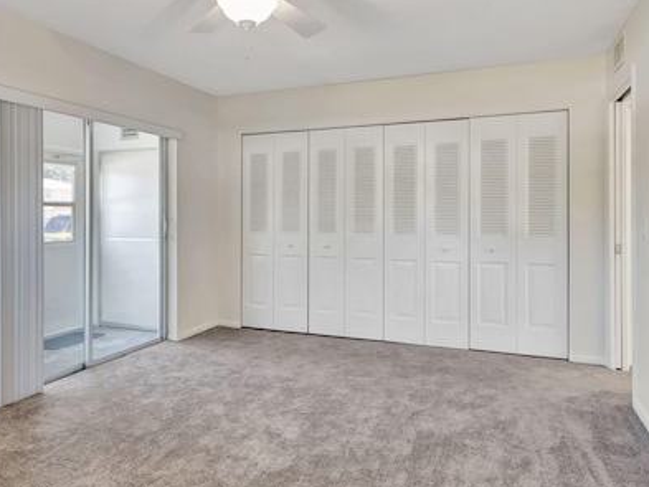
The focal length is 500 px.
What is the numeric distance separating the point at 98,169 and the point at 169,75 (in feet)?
3.70

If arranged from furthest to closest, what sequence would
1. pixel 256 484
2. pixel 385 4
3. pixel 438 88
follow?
1. pixel 438 88
2. pixel 385 4
3. pixel 256 484

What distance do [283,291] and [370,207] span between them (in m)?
1.28

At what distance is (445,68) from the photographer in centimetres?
435

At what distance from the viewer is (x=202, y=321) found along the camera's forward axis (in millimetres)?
5119

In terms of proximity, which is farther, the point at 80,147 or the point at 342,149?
the point at 342,149

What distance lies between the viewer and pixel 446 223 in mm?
4551

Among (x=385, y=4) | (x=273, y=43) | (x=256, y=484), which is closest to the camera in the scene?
(x=256, y=484)

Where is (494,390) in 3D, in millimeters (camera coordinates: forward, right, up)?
(3548, 1155, -997)

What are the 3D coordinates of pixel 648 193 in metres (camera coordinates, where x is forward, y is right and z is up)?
(2.79, 1.74, 0.28)

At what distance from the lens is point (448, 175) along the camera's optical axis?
453 centimetres

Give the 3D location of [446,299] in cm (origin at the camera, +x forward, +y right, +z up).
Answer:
(460, 109, -50)

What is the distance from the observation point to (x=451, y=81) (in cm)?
448

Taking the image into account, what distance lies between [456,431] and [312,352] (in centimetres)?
177

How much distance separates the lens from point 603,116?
405 cm

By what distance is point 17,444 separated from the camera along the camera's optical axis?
260cm

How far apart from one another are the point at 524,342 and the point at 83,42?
14.1ft

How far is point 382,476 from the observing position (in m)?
2.40

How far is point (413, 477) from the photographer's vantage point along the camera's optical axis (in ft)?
7.84

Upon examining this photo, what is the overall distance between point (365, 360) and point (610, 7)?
302 centimetres

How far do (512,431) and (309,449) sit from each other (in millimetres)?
1153

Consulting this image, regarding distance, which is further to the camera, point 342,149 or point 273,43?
point 342,149

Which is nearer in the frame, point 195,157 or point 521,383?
point 521,383
